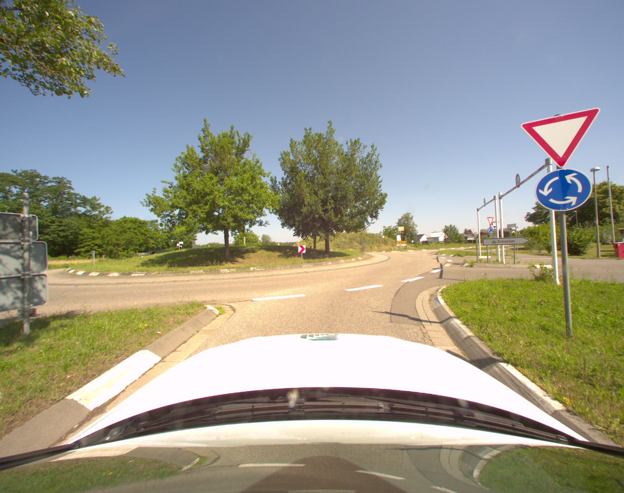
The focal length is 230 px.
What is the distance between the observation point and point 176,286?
30.5ft

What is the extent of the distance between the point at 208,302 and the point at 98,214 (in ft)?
292

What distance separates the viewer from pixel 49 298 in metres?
3.86

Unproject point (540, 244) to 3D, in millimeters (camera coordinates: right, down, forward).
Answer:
(22486, -98, 23444)

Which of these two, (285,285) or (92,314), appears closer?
(92,314)

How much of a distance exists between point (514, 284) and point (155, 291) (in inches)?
465

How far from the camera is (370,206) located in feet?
58.9

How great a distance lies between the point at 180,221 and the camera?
13.4m

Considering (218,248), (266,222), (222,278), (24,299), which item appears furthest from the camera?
(218,248)

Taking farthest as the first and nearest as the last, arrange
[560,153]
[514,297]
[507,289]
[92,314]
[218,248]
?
[218,248], [507,289], [514,297], [92,314], [560,153]

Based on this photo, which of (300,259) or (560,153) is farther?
(300,259)

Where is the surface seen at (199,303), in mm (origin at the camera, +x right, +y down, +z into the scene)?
(-2756, 1361, 5504)

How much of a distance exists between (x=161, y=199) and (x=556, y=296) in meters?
18.3

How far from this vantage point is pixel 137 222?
46137 millimetres

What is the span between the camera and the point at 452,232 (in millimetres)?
63433

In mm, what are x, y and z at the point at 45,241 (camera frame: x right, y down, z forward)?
(-4404, -53, 3791)

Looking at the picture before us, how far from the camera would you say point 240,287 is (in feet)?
28.2

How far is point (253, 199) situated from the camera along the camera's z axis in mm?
14909

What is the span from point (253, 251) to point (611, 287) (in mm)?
17729

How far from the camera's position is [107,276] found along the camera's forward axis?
41.1 ft

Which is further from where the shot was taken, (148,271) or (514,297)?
(148,271)

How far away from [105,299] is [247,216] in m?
8.03

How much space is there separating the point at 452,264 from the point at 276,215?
1248 cm
